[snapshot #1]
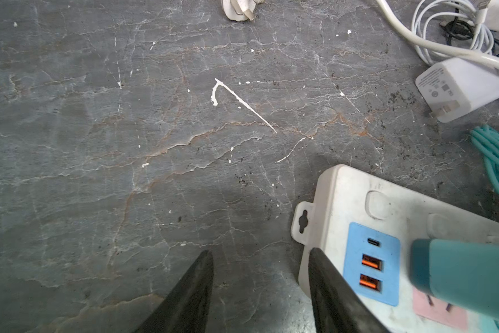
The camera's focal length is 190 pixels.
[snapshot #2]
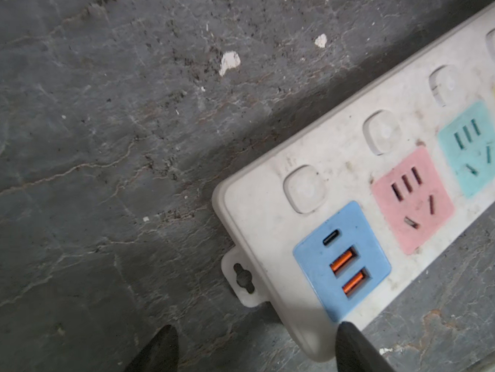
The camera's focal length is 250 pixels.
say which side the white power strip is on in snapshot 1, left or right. Right.
